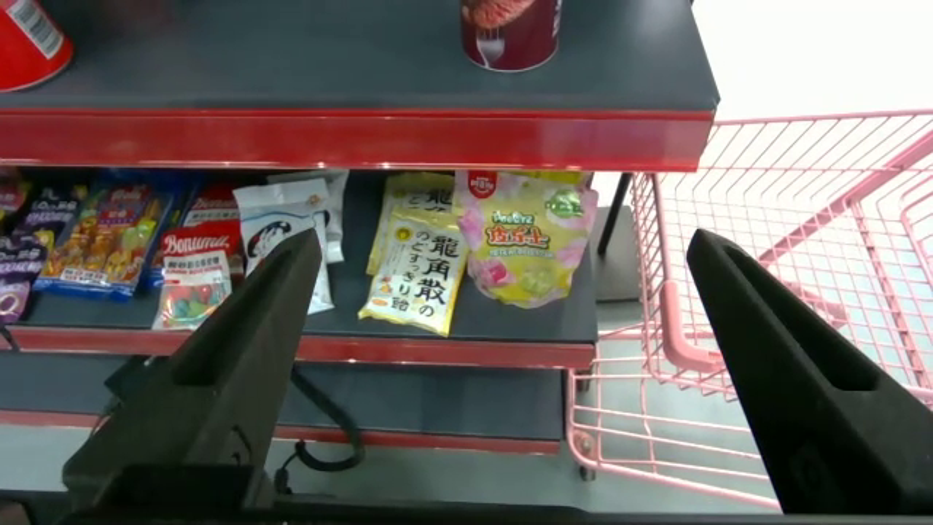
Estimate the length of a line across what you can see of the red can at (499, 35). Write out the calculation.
True size ≈ 5.8 cm
Endpoints: (462, 35), (556, 35)
Apparent size = 556 - 462 = 94 px
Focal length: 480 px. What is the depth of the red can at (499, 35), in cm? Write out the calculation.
Distance from the camera = focal length × true size / apparent size = 480 × 5.8 / 94 = 29.6 cm
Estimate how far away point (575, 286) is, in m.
0.71
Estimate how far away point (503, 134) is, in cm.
30.6
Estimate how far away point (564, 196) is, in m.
0.58
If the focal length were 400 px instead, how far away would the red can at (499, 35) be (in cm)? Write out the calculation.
Distance from the camera = focal length × true size / apparent size = 400 × 5.8 / 94 = 24.7 cm
